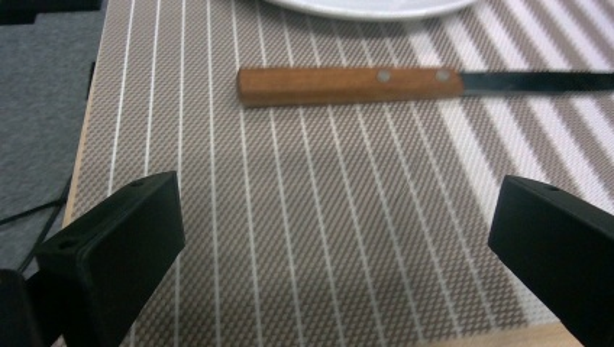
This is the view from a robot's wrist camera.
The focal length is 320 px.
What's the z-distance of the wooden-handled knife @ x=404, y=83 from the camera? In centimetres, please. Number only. 13.9
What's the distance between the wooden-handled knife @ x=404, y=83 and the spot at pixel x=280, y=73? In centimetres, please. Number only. 5.5
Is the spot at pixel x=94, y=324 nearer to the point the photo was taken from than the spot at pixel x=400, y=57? Yes.
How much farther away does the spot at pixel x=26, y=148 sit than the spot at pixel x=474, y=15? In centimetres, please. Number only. 64.9
